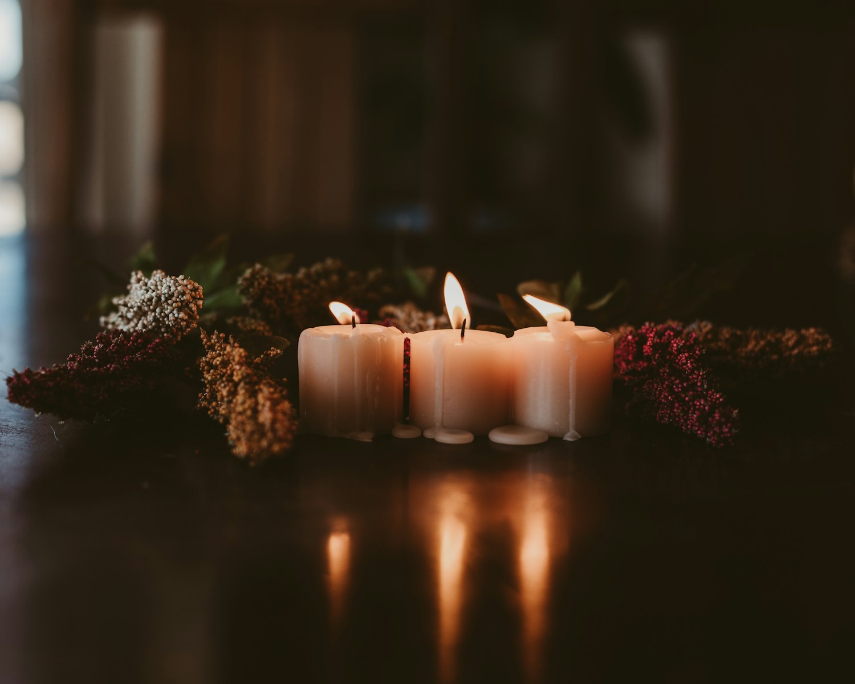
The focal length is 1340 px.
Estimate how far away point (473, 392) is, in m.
0.634
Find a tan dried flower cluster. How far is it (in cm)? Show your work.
Position in the image: (308, 293)
Opposite edges: (244, 298), (383, 285)
Size in the image = sqrt((383 - 244)**2 + (298 - 285)**2) = 140 px
Actual size ~ 7.5 cm
Distance from the camera = focal length * actual size / size in the image = 1340 * 7.5 / 140 = 71.8 cm
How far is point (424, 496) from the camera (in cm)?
55.9
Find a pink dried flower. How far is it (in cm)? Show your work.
Position in the image: (675, 382)
Opposite edges: (627, 331), (732, 443)
Size in the image = sqrt((732 - 627)**2 + (443 - 331)**2) = 154 px
Actual size ~ 7.3 cm
Distance from the camera = focal length * actual size / size in the image = 1340 * 7.3 / 154 = 63.5 cm
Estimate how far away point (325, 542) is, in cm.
51.2
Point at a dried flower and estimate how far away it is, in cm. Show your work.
Position in the image: (756, 348)
Opposite edges: (612, 333), (829, 355)
Size in the image = sqrt((829 - 612)**2 + (355 - 333)**2) = 218 px
Actual size ~ 11.1 cm
Distance from the camera = focal length * actual size / size in the image = 1340 * 11.1 / 218 = 68.2 cm
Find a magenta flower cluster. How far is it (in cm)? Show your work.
Position in the image: (98, 376)
Opposite edges: (9, 400), (177, 354)
Size in the image = sqrt((177 - 9)**2 + (400 - 354)**2) = 174 px
Actual size ~ 7.9 cm
Distance from the camera = focal length * actual size / size in the image = 1340 * 7.9 / 174 = 60.8 cm
